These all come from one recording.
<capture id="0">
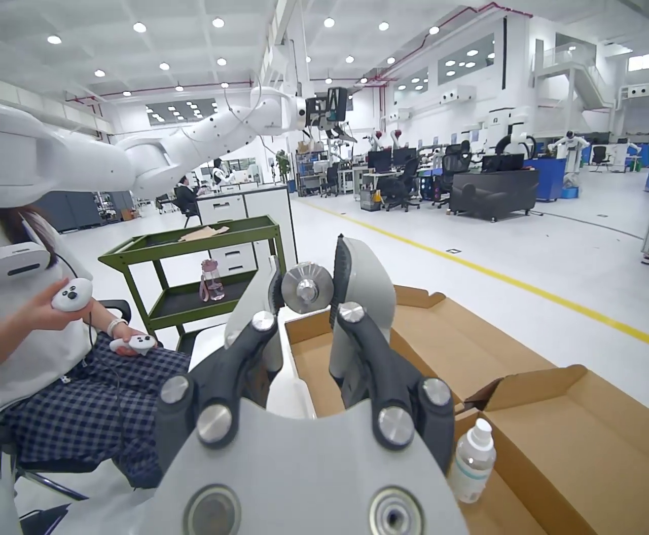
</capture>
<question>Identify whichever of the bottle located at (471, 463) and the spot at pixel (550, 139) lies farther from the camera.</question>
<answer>Between the bottle located at (471, 463) and the spot at pixel (550, 139), the one lying at greater depth is the spot at pixel (550, 139).</answer>
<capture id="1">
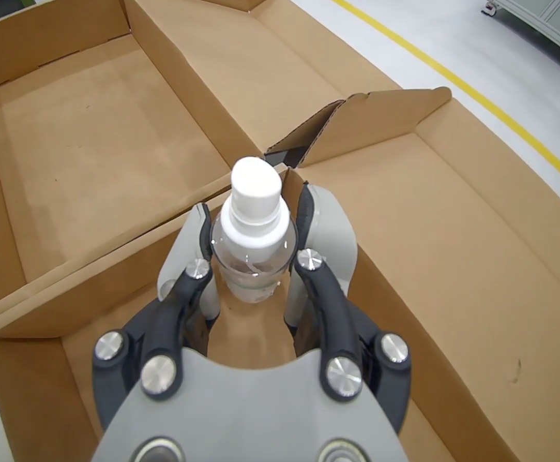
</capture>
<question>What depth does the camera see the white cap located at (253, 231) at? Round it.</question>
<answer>The camera depth at the white cap located at (253, 231) is 0.1 meters.</answer>
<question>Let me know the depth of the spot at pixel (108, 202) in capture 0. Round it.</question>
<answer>The spot at pixel (108, 202) in capture 0 has a depth from the camera of 5.9 meters.</answer>
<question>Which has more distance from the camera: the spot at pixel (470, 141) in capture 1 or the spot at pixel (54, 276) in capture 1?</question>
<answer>In terms of distance to the camera, between the spot at pixel (54, 276) in capture 1 and the spot at pixel (470, 141) in capture 1 the larger belongs to the spot at pixel (470, 141) in capture 1.</answer>
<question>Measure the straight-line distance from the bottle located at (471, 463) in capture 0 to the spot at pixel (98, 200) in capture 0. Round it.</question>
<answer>A straight line from the bottle located at (471, 463) in capture 0 to the spot at pixel (98, 200) in capture 0 would be 7.9 meters long.</answer>
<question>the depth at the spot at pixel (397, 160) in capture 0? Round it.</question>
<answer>The range from the camera to the spot at pixel (397, 160) in capture 0 is 5.0 meters.</answer>
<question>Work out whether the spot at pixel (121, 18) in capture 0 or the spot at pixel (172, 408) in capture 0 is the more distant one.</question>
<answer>As for the spot at pixel (121, 18) in capture 0 and the spot at pixel (172, 408) in capture 0, the farther away is the spot at pixel (121, 18) in capture 0.</answer>
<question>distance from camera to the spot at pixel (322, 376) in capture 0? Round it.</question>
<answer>The camera depth at the spot at pixel (322, 376) in capture 0 is 0.5 meters.</answer>
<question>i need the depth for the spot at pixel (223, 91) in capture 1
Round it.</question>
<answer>Along the camera's viewing axis, the spot at pixel (223, 91) in capture 1 is 0.2 meters out.</answer>
